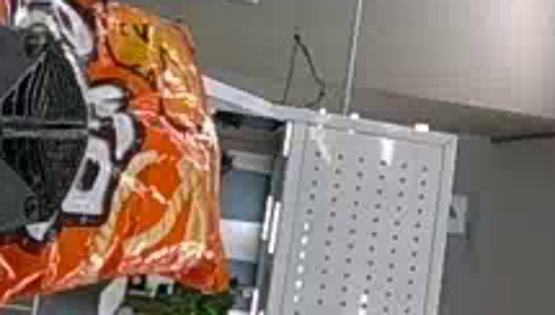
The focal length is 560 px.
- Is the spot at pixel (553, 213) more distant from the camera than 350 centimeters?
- no
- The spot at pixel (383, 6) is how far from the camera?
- 233 centimeters
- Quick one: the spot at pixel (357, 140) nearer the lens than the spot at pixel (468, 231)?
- yes
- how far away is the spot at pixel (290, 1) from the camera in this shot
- 229 centimeters
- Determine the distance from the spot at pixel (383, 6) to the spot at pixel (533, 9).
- 66 centimeters
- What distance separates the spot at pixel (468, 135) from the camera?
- 338 centimeters
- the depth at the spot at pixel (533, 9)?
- 239 centimeters
